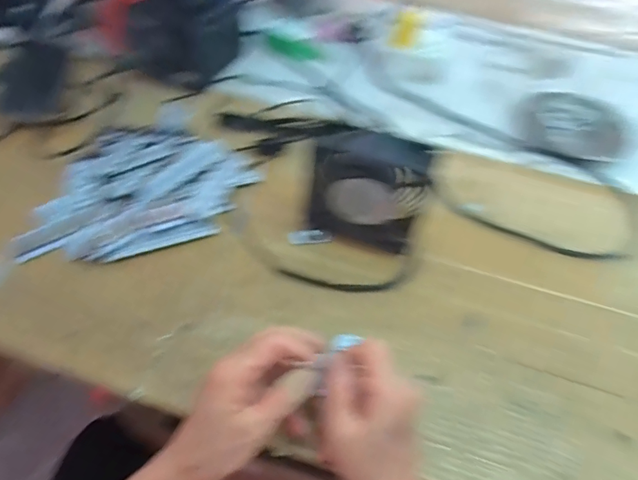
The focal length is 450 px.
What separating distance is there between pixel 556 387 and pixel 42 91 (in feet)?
2.375

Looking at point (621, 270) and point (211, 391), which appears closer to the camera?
point (211, 391)

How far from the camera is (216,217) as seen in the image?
476mm

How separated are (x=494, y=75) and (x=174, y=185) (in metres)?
0.509

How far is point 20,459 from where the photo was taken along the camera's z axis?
1026 mm

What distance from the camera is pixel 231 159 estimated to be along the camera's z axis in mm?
526

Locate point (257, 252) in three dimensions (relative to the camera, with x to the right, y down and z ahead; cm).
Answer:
(-6.4, 1.3, 46.2)

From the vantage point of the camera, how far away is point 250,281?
0.446 meters

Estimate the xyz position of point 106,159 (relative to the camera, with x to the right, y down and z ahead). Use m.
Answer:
(-0.238, -0.089, 0.495)

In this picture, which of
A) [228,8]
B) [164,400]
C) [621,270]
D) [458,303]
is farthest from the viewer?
[228,8]

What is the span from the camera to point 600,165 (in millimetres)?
597

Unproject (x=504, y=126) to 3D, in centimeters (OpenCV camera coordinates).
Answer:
(25.9, -15.9, 63.1)

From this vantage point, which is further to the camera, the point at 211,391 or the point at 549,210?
the point at 549,210

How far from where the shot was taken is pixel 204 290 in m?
0.431

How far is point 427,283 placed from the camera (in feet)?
1.464

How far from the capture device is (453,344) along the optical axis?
41.8 cm

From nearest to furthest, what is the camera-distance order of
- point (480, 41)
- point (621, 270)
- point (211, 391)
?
point (211, 391) < point (621, 270) < point (480, 41)

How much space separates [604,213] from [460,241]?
0.165 m

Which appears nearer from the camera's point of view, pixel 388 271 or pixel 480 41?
pixel 388 271

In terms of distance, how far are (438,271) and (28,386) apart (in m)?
1.063

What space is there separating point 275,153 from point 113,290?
0.796 ft

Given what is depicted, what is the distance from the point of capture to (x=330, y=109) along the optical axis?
60.0cm

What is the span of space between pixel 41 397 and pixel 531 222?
113.9cm
